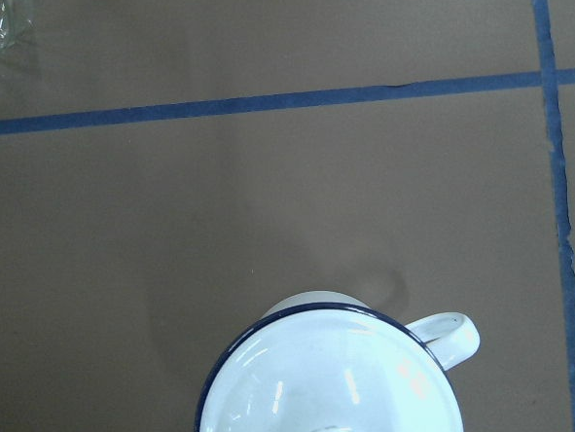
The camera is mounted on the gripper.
[request] Find the distance between the spot at x=484, y=291 and the camera.
[reply] ~0.285 meters.
[request] What is the direct line distance between the spot at x=68, y=285 and the spot at x=81, y=190?
[reply] ~0.063 meters.
[request] Tell me the distance from the viewpoint to the spot at x=170, y=211.
[reply] ~0.296 meters.
[request] i need the depth for the spot at x=81, y=190
[reply] ~0.299 meters.
[request] Find the real distance, not the image one, between the spot at x=291, y=354 and the spot at x=563, y=191.
[reply] ~0.214 meters.
[request] Along the viewing direction, how far away is the spot at x=68, y=285?
[reply] ~0.297 meters.
[request] how far the spot at x=170, y=211 from the spot at x=91, y=130
[reply] ~0.075 meters.
[request] I want to know how far the spot at x=91, y=130 is from the camera.
[reply] ~0.300 meters.
